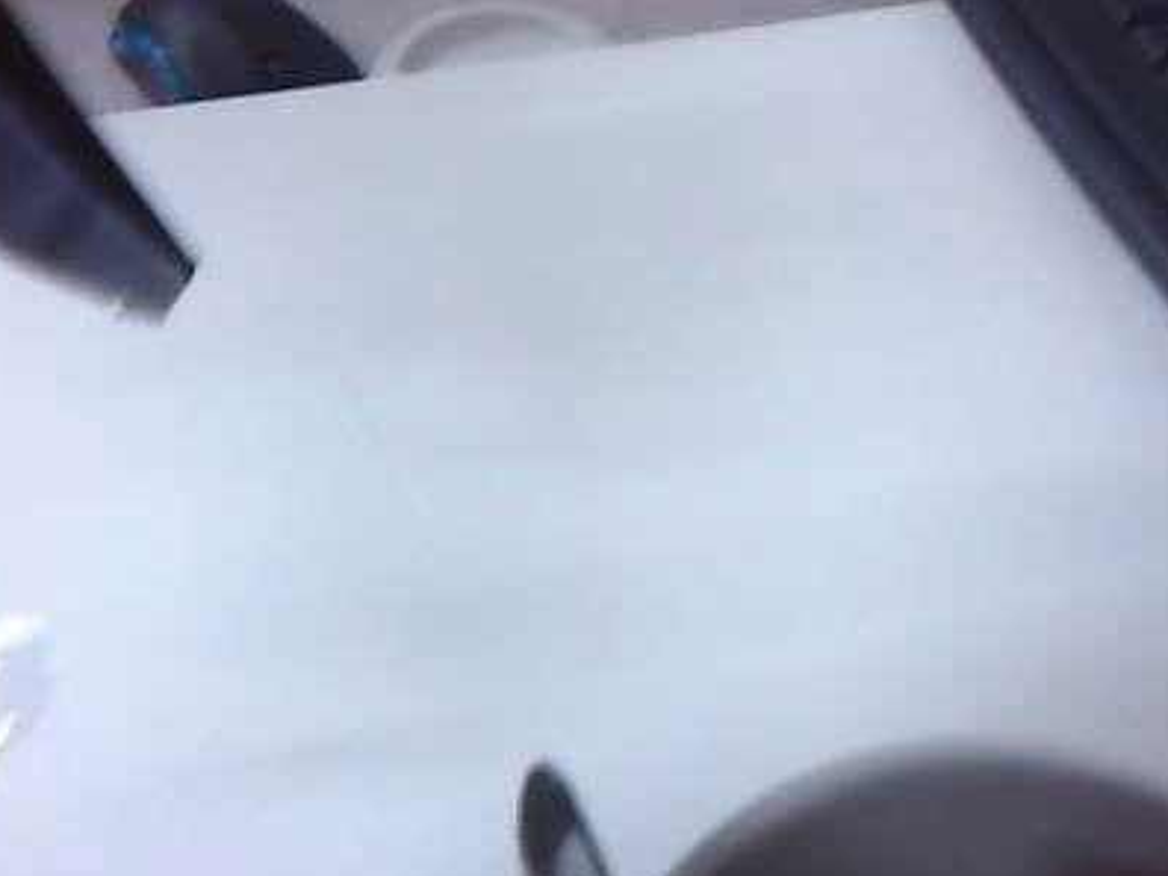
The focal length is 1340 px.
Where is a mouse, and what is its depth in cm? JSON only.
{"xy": [202, 33], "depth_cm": 44.7}
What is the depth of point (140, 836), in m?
0.25
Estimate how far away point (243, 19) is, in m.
0.45
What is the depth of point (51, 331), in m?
0.33
